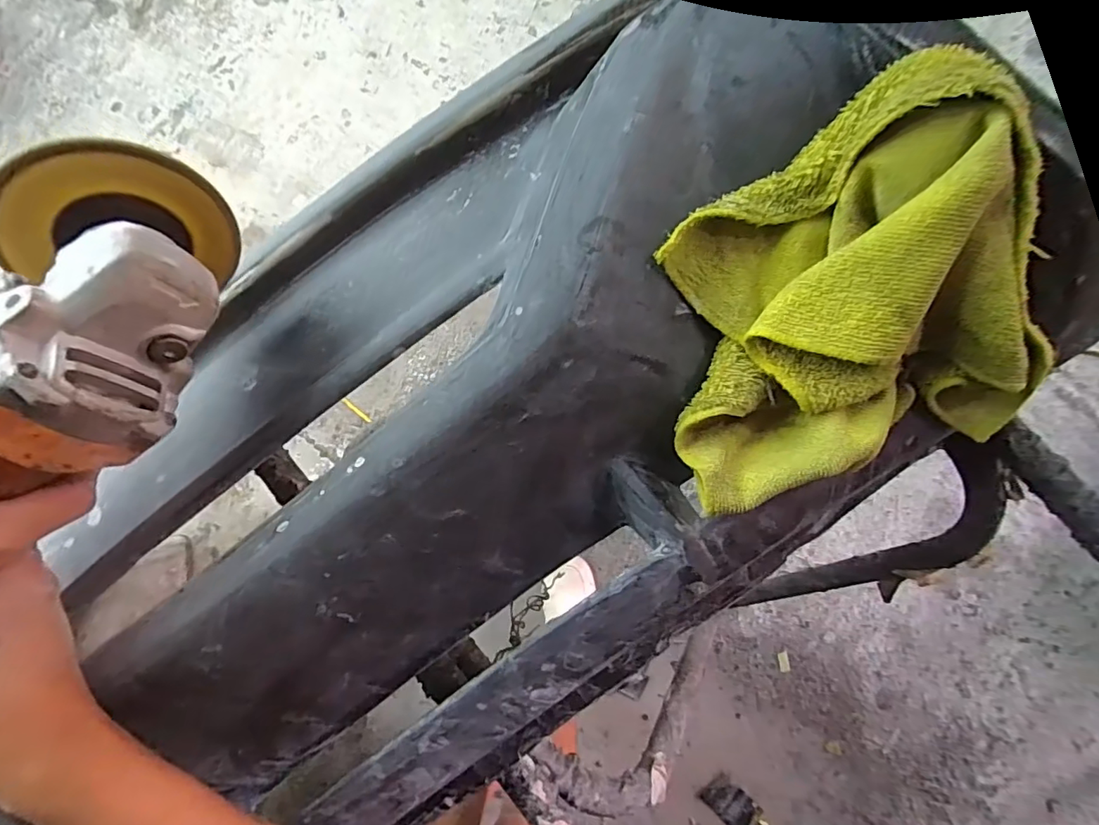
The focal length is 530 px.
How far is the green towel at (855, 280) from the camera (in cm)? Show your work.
Opposite edges: (993, 58), (706, 513)
Actual size ≈ 27.1 cm
Size in pixels = √((993 − 706)² + (513 − 58)²) = 538 px
Distance = focal length × actual size ÷ size in pixels = 530 × 27.1 ÷ 538 = 26.7 cm
